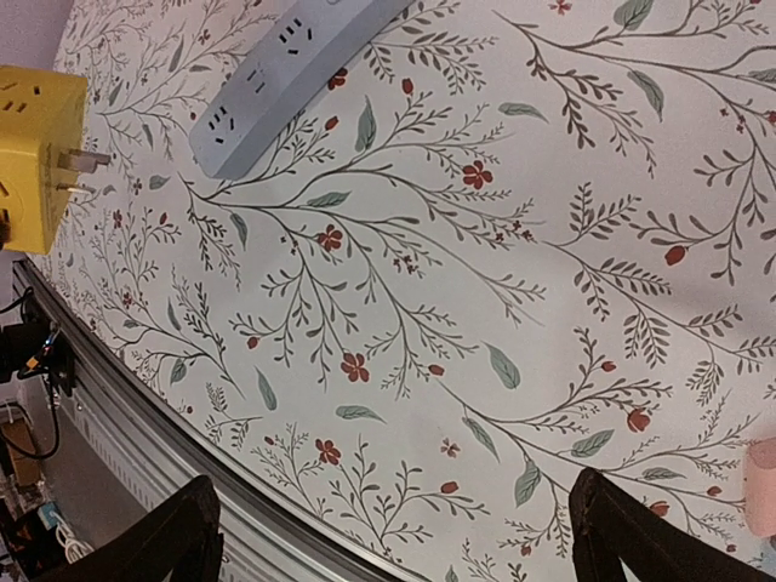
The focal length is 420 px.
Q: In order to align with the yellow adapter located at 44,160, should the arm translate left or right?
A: Left
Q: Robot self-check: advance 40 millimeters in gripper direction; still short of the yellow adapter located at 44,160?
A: Yes
